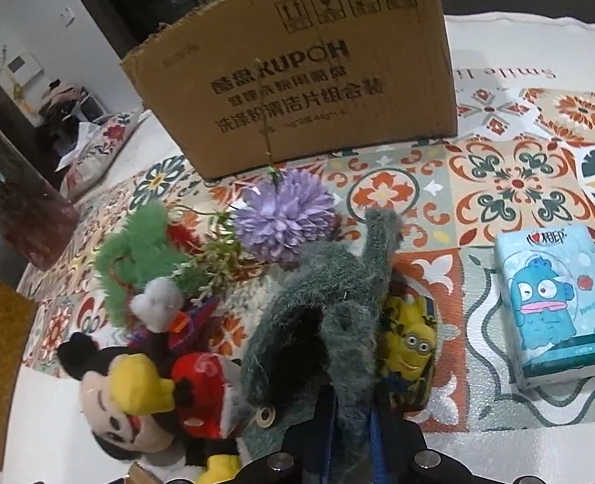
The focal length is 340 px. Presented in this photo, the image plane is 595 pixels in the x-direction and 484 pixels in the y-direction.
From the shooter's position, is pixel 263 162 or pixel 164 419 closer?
pixel 164 419

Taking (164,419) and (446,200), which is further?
(446,200)

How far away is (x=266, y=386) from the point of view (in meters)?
0.122

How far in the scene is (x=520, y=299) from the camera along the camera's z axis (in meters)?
0.119

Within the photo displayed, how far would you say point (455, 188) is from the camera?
0.203 m

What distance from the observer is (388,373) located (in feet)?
0.413

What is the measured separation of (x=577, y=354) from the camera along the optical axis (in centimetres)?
9.3

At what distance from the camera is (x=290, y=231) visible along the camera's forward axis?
184 millimetres

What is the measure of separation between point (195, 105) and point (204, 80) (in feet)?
0.088

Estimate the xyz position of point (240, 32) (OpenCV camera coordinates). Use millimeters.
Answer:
(-43, -143, 197)

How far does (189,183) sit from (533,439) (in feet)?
1.195

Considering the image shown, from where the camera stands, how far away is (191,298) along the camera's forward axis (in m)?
0.199

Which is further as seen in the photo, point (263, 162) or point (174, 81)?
point (263, 162)

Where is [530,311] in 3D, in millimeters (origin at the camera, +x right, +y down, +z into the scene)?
(95, 25, 113)

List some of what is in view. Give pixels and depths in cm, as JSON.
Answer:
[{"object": "grey-green woolly hat", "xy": [323, 329], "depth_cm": 10.4}, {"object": "tissue pack", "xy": [561, 307], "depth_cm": 10.7}, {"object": "yellow cartoon pouch", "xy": [409, 351], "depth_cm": 12.8}, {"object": "cardboard box", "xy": [301, 80], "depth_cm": 22.4}, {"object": "purple flower", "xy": [285, 224], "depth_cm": 18.2}]

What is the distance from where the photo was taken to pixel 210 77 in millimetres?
230

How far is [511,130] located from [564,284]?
6.31 inches

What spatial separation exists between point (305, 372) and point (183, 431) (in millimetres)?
83
